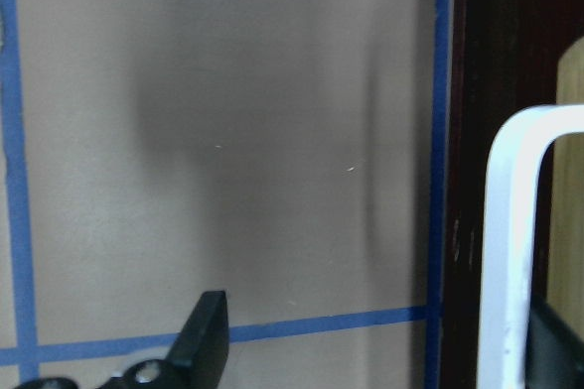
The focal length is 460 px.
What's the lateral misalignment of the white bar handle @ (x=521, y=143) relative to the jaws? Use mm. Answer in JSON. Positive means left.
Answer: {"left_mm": -47}
